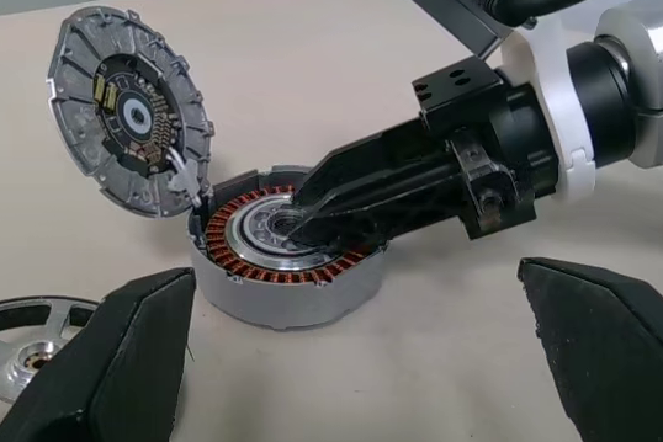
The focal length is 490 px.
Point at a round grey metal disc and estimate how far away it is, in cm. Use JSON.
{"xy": [96, 35], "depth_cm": 17.3}
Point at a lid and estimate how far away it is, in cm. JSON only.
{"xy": [126, 102], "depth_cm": 18.5}
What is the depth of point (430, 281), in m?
0.226
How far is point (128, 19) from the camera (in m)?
0.187
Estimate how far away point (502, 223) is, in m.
0.168
